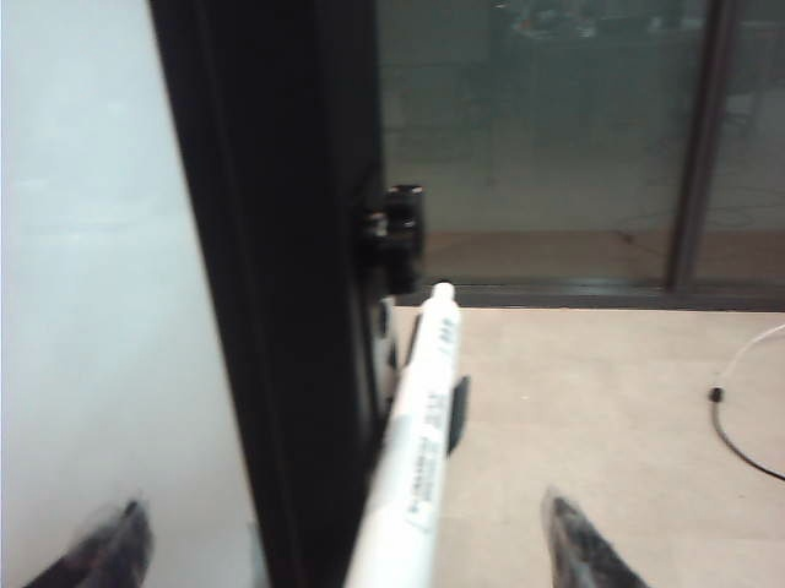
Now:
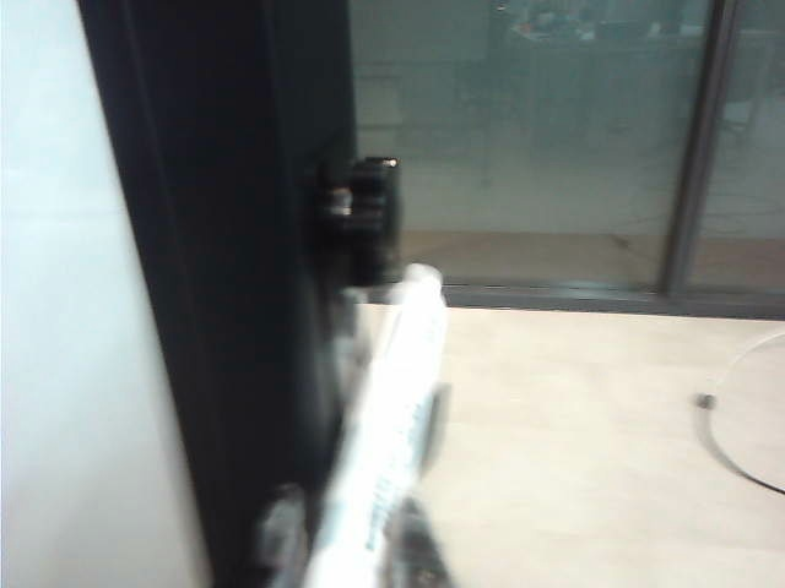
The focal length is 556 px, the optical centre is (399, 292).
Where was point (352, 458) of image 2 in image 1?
[398, 442]
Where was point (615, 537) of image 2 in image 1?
[628, 531]
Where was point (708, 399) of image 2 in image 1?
[716, 392]
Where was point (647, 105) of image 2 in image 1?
[649, 101]
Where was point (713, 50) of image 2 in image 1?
[714, 44]
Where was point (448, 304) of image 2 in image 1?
[459, 305]
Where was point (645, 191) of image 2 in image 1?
[650, 186]
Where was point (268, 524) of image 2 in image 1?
moved
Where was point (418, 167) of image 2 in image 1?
[422, 168]
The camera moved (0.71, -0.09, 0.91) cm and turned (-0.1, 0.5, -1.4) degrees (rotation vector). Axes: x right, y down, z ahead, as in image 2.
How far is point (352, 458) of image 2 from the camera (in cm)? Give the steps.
In image 1: (398, 442)
Lens distortion: small
Corrected for the turn = (398, 442) rotated by (0.1, -0.5, 1.4) degrees = (389, 441)
Parallax in x = 389 - 352 = 37 px
Pixels from centre = 389 - 399 = -10 px
Depth = (focal length * move right - pixels from centre * move ahead) / parallax = (556 * 0.71 - (-10) * 0.91) / 37 = (394.76 - (-9.1)) / 37 = 403.86 / 37 = 10.9 cm
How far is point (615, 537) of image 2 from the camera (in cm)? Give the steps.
In image 1: (628, 531)
Lens distortion: small
Corrected for the turn = (628, 531) rotated by (0.1, -0.5, 1.4) degrees = (616, 534)
Parallax in y = 534 - 537 = -3 px, too small to triangulate
Estimated depth ~ 109.2 cm
